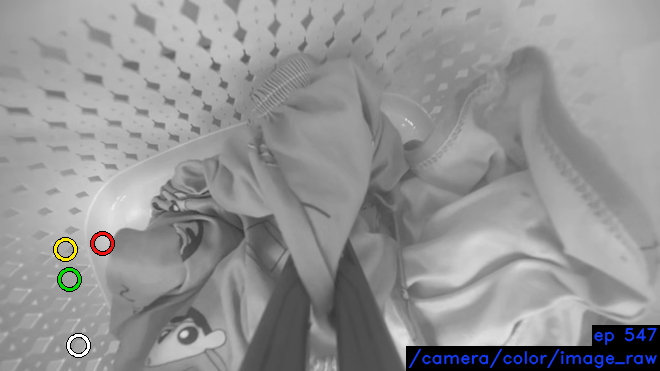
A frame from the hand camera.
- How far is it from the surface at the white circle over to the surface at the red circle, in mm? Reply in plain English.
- Around 52 millimeters, point to point.
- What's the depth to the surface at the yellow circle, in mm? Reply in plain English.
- About 119 millimeters.
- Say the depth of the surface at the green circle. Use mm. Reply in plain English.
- Somewhere near 123 millimeters.
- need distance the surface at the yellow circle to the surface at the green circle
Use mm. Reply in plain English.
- Looks like 17 millimeters.
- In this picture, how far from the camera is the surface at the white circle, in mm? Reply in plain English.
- About 122 millimeters.
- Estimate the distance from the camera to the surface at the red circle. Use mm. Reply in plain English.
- It's 142 millimeters away.
